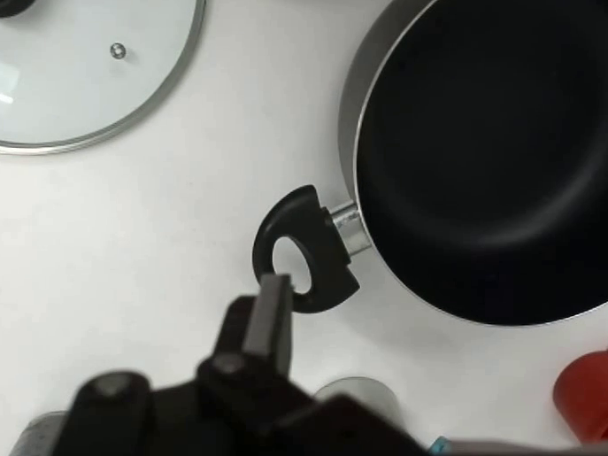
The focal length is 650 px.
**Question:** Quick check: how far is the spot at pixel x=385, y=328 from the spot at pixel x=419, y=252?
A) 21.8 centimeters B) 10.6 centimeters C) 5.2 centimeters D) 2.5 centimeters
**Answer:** B

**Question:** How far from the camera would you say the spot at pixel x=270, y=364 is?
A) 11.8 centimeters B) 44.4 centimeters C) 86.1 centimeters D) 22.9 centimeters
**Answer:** A

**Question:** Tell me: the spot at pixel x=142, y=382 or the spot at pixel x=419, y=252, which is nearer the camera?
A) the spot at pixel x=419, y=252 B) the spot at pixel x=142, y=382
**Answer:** B

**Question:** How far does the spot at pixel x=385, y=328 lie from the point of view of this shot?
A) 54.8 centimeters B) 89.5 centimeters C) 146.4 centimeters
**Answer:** A

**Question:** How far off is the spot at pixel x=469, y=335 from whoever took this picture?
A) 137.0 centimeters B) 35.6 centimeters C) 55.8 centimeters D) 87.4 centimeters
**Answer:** C

